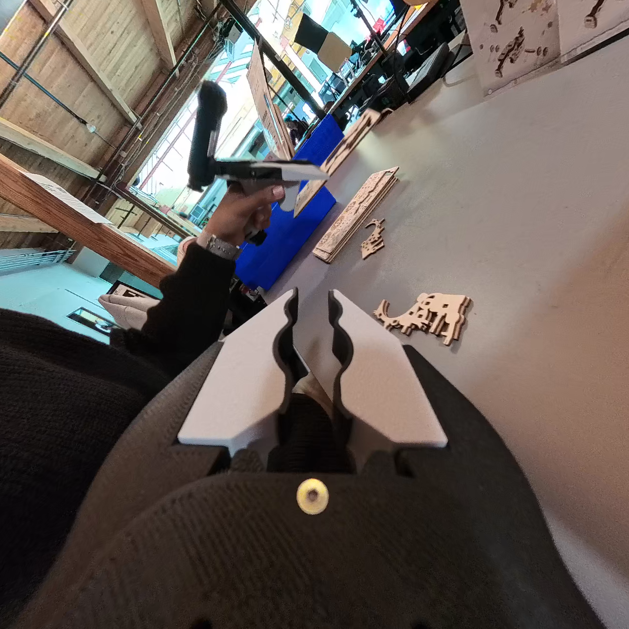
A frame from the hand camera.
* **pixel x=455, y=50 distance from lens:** 0.552 metres
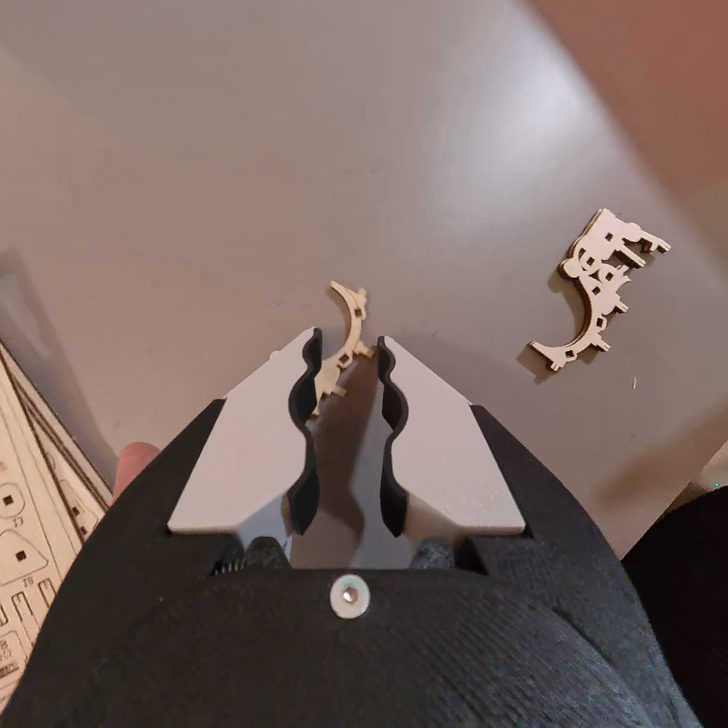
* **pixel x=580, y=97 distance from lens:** 0.181 metres
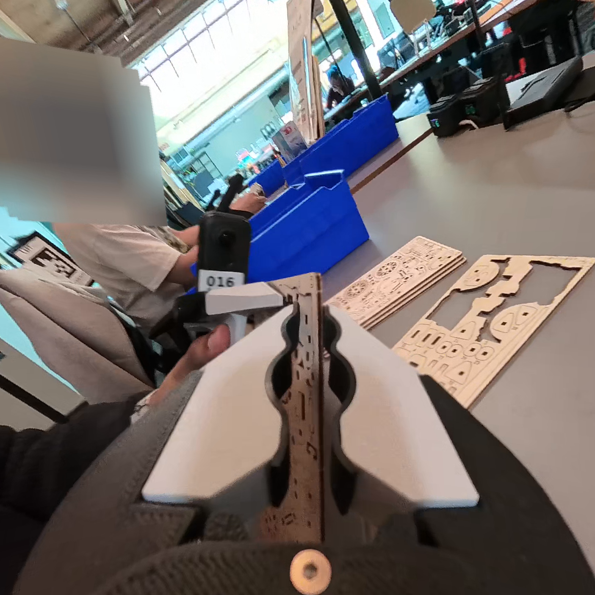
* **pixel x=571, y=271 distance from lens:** 0.237 metres
